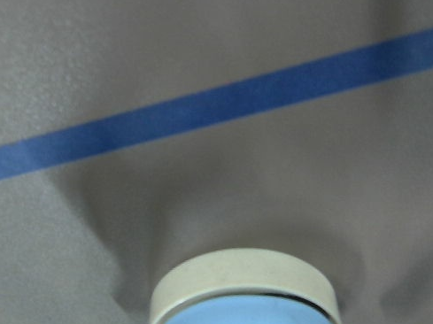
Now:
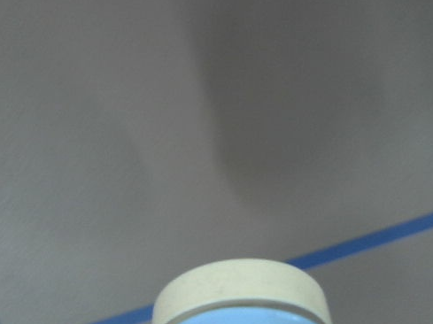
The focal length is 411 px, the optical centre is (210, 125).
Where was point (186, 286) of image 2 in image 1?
moved
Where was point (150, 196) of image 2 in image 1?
out of view
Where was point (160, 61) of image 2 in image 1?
out of view
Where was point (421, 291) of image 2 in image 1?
out of view
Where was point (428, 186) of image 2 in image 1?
out of view
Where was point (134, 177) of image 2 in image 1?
out of view
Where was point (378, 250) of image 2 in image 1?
out of view
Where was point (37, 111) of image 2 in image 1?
out of view
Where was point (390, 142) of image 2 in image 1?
out of view
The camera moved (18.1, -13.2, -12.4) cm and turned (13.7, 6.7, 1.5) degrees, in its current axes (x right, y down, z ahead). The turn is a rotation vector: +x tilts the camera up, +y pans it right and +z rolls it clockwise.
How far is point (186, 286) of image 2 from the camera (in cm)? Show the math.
Same point in image 1: it moved, so can't triangulate
Depth by eye ≈ 13.0 cm
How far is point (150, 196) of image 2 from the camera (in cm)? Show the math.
Same point in image 1: out of view, so can't triangulate
Depth by eye ≈ 21.4 cm
